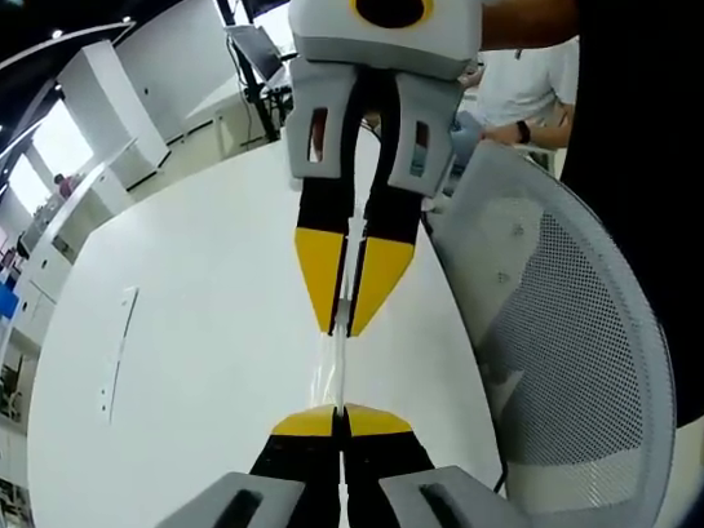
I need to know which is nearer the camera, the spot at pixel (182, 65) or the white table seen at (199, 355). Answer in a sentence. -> That would be the white table seen at (199, 355).
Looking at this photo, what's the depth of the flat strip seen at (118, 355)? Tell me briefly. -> Around 13.8 inches.
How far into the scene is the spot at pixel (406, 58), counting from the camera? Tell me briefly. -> Approximately 3.8 inches.
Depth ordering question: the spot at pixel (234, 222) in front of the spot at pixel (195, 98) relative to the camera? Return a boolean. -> True
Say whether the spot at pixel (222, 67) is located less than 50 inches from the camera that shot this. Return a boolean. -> False
